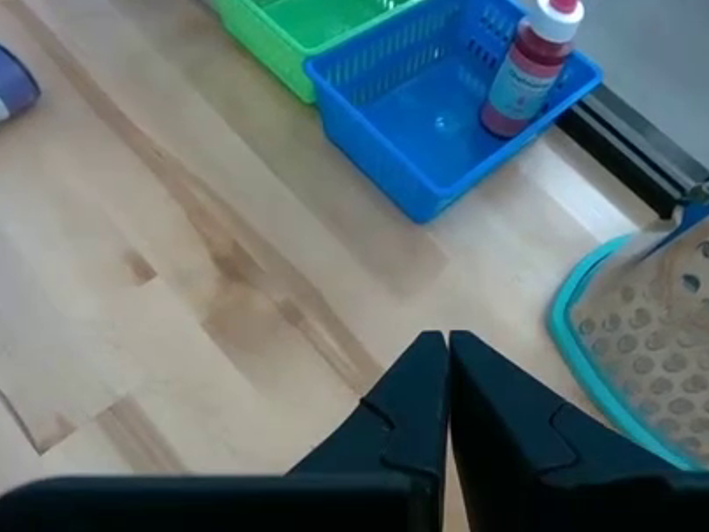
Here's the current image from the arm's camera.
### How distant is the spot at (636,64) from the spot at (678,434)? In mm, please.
1762 millimeters

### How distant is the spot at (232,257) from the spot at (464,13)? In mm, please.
227 millimeters

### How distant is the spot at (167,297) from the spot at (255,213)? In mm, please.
67 millimeters

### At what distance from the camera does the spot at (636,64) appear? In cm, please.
171.0 centimeters

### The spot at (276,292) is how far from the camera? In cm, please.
31.1 centimeters

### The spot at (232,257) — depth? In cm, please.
31.7 centimeters

